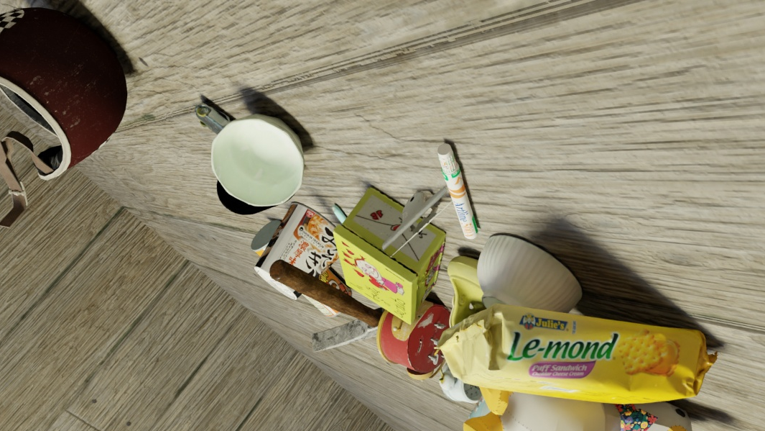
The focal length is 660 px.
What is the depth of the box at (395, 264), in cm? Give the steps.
Edges: (337, 224), (434, 285)
Real size across the line of sight ≈ 15.4 cm
Apparent size = √((434 − 337)² + (285 − 224)²) = 115 px
Distance from the camera = focal length × real size ÷ apparent size = 660 × 15.4 ÷ 115 = 88.4 cm
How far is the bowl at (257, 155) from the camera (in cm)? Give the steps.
Edges: (211, 162), (304, 162)
Real size across the line of sight ≈ 11.7 cm
Apparent size = 304 − 211 = 93 px
Distance from the camera = focal length × real size ÷ apparent size = 660 × 11.7 ÷ 93 = 83.0 cm
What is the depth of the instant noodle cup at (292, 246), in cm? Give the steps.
Edges: (321, 215), (277, 290)
Real size across the line of sight ≈ 14.4 cm
Apparent size = √((321 − 277)² + (290 − 215)²) = 87 px
Distance from the camera = focal length × real size ÷ apparent size = 660 × 14.4 ÷ 87 = 109.2 cm
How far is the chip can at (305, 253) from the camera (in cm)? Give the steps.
Edges: (255, 235), (349, 294)
Real size across the line of sight ≈ 21.8 cm
Apparent size = √((349 − 255)² + (294 − 235)²) = 111 px
Distance from the camera = focal length × real size ÷ apparent size = 660 × 21.8 ÷ 111 = 129.6 cm
